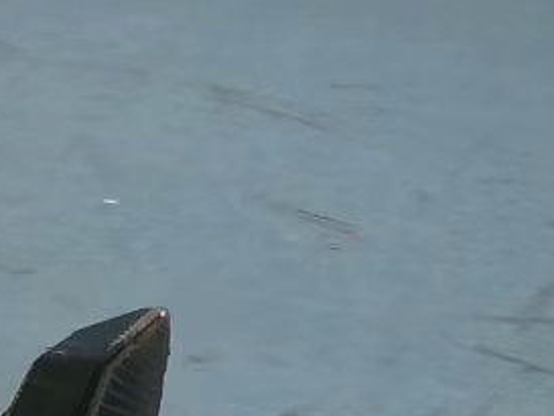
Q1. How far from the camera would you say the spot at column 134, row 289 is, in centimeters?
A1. 20.1

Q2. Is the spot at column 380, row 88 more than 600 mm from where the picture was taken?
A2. no

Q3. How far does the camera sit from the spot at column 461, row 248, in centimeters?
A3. 20.4

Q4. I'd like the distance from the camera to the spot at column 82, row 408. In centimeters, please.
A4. 7.5

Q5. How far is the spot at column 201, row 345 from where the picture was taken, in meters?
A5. 0.186

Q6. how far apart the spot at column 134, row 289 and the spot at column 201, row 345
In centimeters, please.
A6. 2.6

